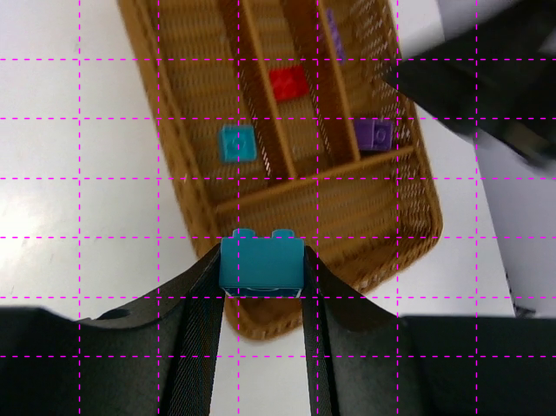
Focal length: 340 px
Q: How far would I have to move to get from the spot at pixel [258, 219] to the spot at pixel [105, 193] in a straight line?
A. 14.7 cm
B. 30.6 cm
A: A.
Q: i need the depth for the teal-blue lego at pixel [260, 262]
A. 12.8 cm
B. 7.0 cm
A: A.
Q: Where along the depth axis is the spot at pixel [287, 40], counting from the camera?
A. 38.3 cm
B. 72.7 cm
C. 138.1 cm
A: A.
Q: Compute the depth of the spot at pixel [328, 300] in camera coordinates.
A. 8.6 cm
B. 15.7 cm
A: A.
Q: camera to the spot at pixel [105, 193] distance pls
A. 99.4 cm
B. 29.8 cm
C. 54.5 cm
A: B.
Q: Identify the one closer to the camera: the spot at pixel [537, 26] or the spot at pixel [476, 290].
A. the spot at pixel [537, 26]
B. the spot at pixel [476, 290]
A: A.
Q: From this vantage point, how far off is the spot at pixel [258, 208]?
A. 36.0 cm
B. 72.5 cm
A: A.
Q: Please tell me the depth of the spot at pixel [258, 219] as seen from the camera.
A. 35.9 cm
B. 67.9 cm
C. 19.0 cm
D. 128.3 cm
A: A.
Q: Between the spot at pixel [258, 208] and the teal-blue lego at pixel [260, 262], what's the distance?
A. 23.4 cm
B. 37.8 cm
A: A.
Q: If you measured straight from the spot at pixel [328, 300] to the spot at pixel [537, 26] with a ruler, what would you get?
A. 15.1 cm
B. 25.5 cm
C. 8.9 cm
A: A.
